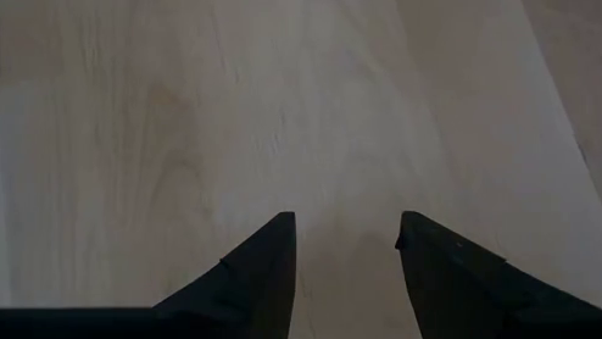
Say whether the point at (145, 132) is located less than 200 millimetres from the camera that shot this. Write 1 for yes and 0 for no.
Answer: 1
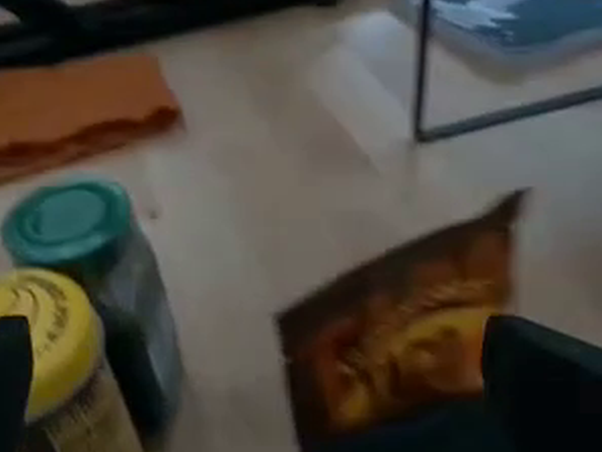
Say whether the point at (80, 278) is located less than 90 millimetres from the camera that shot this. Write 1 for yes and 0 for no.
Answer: 0
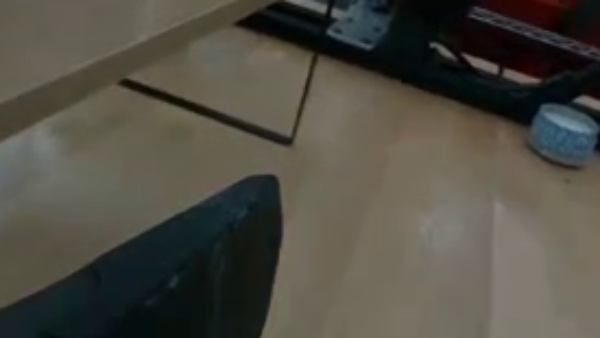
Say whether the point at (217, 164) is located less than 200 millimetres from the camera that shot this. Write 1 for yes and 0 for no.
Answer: 0
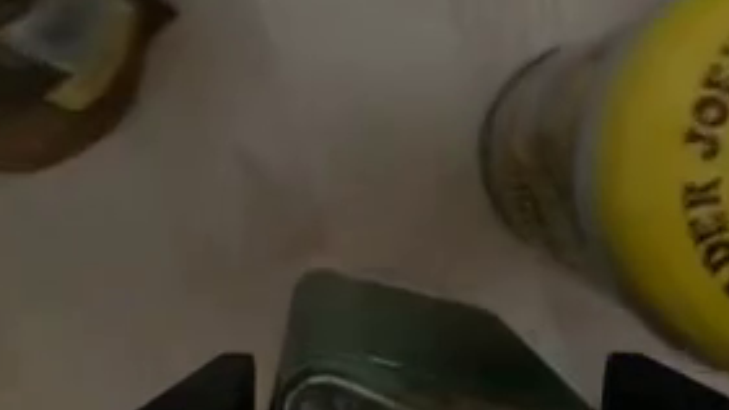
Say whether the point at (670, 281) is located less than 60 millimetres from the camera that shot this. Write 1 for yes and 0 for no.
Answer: 0
